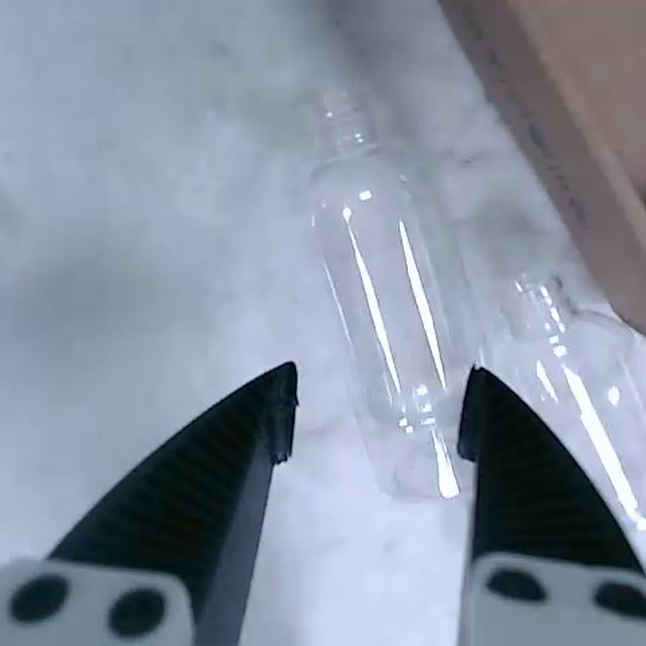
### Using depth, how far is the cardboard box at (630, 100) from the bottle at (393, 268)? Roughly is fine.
9 cm.

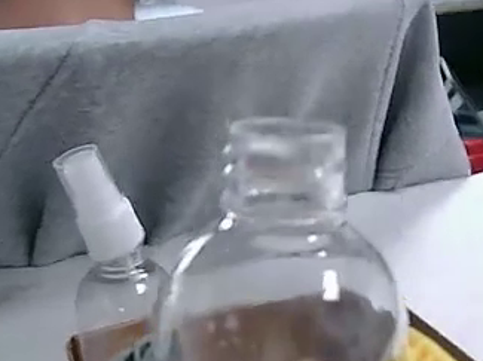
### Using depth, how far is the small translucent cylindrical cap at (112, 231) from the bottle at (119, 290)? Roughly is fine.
3 cm.

